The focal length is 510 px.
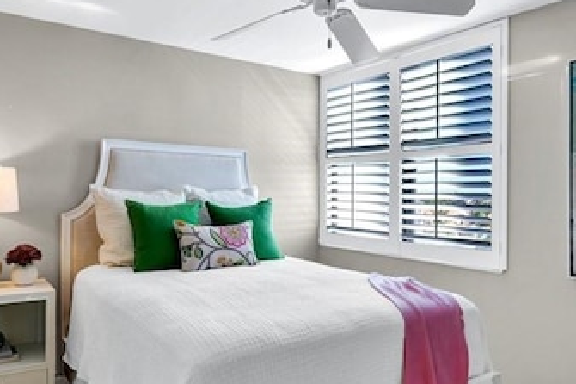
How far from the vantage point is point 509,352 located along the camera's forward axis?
311 cm

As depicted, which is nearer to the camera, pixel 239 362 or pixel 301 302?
pixel 239 362

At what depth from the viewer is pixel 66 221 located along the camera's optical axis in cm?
339

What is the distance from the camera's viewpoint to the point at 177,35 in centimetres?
362

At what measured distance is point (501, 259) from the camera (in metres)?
3.14

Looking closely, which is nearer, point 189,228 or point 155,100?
point 189,228

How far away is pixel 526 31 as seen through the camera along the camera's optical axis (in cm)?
304

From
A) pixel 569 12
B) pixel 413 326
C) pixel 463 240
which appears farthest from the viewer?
pixel 463 240

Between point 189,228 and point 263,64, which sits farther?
point 263,64

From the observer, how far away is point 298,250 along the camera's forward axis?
4.60 meters

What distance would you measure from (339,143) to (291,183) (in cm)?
56

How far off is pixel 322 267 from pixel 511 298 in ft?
3.91

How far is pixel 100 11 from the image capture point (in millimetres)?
3189

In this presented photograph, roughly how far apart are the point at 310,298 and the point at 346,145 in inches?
95.6

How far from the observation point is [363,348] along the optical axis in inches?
77.2

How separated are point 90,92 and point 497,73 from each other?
2.72 m

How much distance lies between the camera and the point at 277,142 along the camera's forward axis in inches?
178

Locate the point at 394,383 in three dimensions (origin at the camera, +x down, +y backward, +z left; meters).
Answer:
(0.79, -2.05, -0.44)

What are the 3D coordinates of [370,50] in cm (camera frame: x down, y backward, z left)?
(-70, -253, -41)

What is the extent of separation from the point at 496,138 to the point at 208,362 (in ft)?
7.82

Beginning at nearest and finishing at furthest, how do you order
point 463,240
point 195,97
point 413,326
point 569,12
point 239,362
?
point 239,362 → point 413,326 → point 569,12 → point 463,240 → point 195,97

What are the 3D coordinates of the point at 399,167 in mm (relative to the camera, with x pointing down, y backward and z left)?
(-183, -3918, -871)

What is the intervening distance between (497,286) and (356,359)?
164cm
